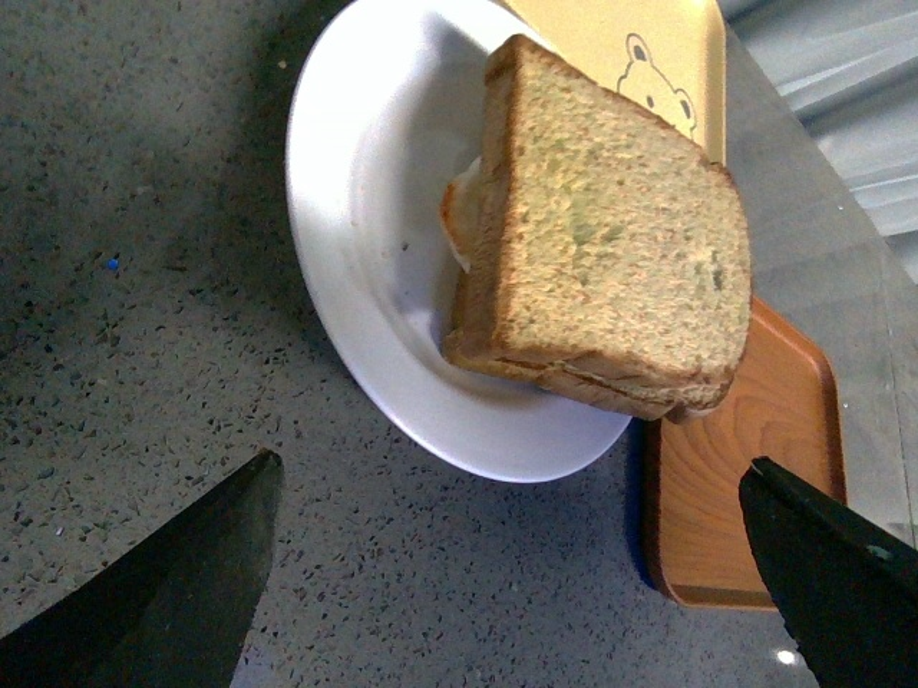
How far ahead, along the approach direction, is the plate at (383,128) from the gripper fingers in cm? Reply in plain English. The remaining forward travel before the fingers are even with the plate at (383,128) is 15.0 cm.
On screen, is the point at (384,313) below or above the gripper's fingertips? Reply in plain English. In the photo, the point at (384,313) is above the gripper's fingertips.
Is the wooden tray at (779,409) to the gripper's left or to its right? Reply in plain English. Aligning the TCP with the wooden tray requires a shift to the right.
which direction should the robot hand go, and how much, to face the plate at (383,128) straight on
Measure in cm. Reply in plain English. In the wrist camera view, aligning the jaws with the plate at (383,128) takes a move of 3.7 cm left and 3.5 cm up.
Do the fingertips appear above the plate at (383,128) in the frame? No.
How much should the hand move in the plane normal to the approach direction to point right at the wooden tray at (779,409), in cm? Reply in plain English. The sideways and vertical offset from the gripper's axis to the wooden tray at (779,409) is 24.8 cm right and 19.7 cm down.
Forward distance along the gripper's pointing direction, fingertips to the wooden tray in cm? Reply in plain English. Projected onto the approach axis, the distance from the fingertips to the wooden tray comes to 29.2 cm.
